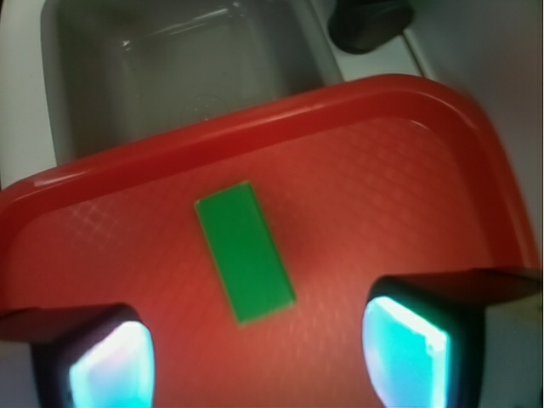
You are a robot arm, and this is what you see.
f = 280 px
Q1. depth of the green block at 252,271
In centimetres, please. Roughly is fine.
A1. 13 cm

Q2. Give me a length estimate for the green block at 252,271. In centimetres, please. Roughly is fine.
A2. 6 cm

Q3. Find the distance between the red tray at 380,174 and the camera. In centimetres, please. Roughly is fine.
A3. 14 cm

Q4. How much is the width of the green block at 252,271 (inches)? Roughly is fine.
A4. 1 in

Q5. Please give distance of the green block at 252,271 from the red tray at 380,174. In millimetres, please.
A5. 82 mm

